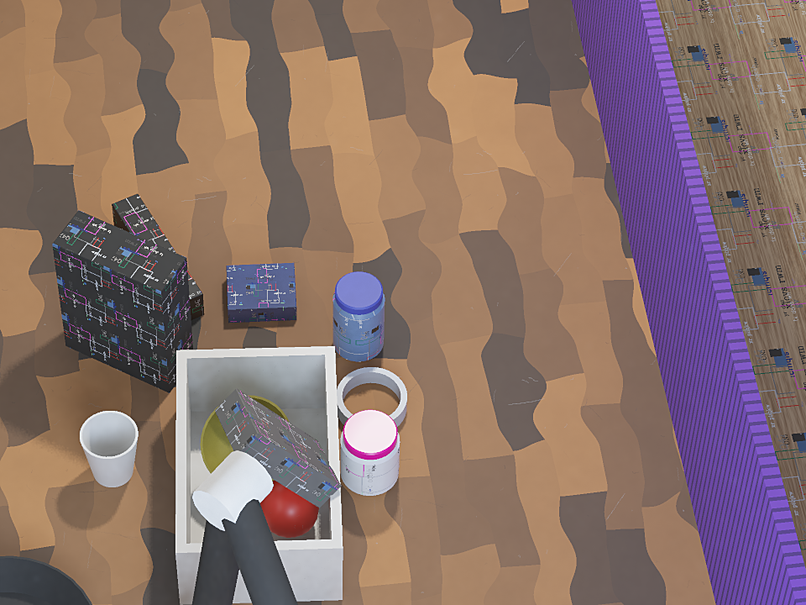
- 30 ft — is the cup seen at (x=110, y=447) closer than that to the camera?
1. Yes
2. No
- 1
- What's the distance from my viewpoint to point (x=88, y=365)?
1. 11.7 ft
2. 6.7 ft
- 1
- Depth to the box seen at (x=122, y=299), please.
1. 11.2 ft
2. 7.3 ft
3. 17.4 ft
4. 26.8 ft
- 1
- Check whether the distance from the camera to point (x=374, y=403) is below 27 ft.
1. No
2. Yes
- 2
